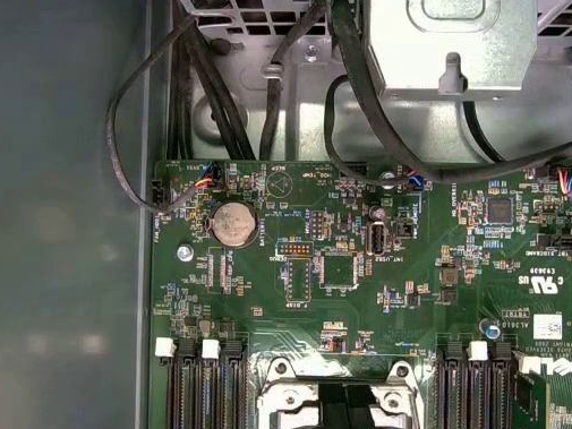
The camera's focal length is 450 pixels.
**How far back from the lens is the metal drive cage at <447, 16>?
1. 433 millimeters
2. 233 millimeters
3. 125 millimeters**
3. 125 millimeters

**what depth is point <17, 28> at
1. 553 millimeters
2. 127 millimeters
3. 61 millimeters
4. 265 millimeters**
2. 127 millimeters

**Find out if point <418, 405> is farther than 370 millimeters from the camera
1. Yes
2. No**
2. No

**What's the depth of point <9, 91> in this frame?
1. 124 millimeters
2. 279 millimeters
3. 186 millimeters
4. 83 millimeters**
1. 124 millimeters

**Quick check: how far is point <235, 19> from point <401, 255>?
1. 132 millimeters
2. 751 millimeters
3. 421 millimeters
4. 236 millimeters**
1. 132 millimeters

